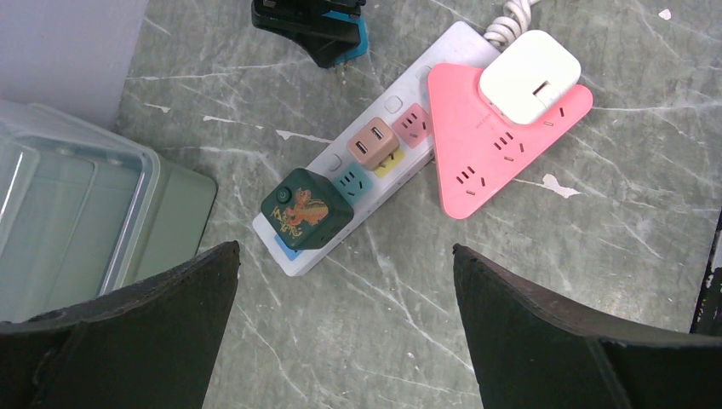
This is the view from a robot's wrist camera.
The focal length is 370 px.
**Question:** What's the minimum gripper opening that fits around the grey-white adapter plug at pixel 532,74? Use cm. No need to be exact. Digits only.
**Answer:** 7

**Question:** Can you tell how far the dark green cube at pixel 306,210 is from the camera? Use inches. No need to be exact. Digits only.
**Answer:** 12

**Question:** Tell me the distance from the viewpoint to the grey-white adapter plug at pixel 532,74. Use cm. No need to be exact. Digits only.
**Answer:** 28

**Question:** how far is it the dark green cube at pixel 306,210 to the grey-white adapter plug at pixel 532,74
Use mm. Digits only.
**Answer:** 211

